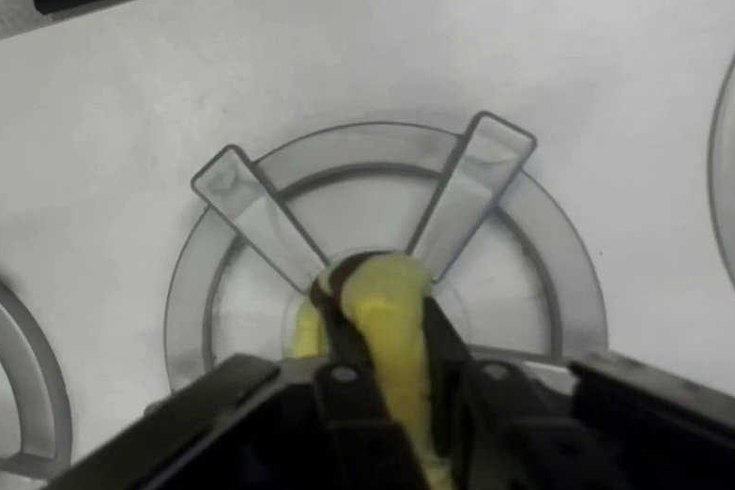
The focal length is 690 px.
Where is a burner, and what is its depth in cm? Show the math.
Pixel: (530, 293)
Edges: (181, 254), (584, 247)
Size in the image = √((584 - 181)² + (254 - 247)²) = 403 px
Actual size ≈ 11.7 cm
Depth = focal length · actual size / size in the image = 690 · 11.7 / 403 = 20.0 cm
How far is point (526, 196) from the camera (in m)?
0.194
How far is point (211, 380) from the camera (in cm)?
12.5
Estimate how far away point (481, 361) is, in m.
0.134
